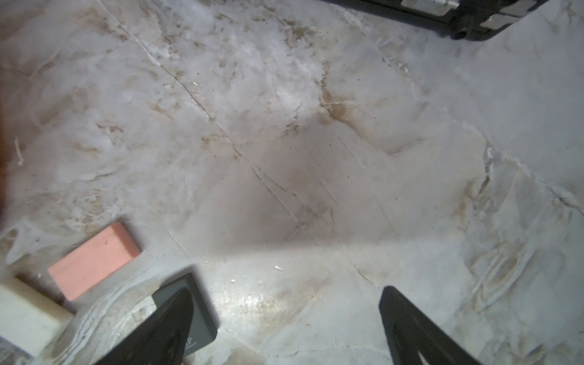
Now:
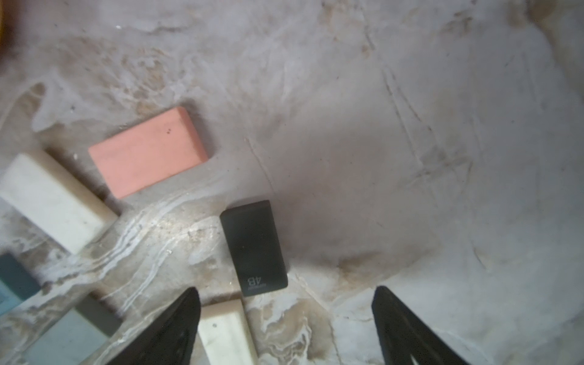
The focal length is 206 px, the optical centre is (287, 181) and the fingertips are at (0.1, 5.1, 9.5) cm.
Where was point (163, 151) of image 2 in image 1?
[103, 257]
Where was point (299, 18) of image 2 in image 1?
[189, 150]
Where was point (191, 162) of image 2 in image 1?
[125, 260]
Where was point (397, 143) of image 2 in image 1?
[275, 209]
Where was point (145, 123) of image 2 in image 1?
[91, 240]
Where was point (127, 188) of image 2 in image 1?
[78, 290]
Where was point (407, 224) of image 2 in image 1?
[301, 264]
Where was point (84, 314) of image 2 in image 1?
out of view
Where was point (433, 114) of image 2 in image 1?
[293, 185]
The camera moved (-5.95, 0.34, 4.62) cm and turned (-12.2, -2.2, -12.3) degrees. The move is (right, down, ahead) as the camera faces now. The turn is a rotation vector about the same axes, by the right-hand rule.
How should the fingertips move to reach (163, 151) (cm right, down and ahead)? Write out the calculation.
In image 1: (103, 257)
Lens distortion: small
With the camera's turn undone = (103, 257) rotated by (12.2, 2.2, 12.3) degrees = (116, 172)
Shift in x = 116 - 163 = -47 px
Pixels from centre = 116 - 287 = -171 px
Depth = (focal length × move right - pixels from centre × move ahead) / shift = (206 × (-5.95) - (-171) × 4.62) / (-47) = (-1225.7 - (-790.02)) / (-47) = -435.68 / (-47) = 9.3 cm
Right of the camera = (x - centre x) × depth / focal length = (163 - 287) × 9.3 / 206 = -5.6 cm
Down from the camera = (y - centre y) × depth / focal length = (151 - 181) × 9.3 / 206 = -1.4 cm
Offset = (right, down, depth) - fingertips = (-5.6, -1.4, 9.3) - (0.1, 5.1, 9.5) = (-5.7, -6.5, -0.2) cm
Between the fingers? no
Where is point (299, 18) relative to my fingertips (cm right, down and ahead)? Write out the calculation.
In image 1: (189, 150)
Lens distortion: small
With the camera's turn undone = (189, 150) rotated by (12.2, 2.2, 12.3) degrees = (206, 83)
Shift in x = 206 - 299 = -93 px
Pixels from centre = 206 - 287 = -81 px
Depth = (focal length × move right - pixels from centre × move ahead) / shift = (206 × (-5.95) - (-81) × 4.62) / (-93) = (-1225.7 - (-374.22)) / (-93) = -851.48 / (-93) = 9.2 cm
Right of the camera ≈ 0.5 cm
Down from the camera ≈ -6.8 cm
Offset = (right, down, depth) - fingertips = (0.5, -6.8, 9.2) - (0.1, 5.1, 9.5) = (0.4, -11.9, -0.3) cm
Between the fingers? no
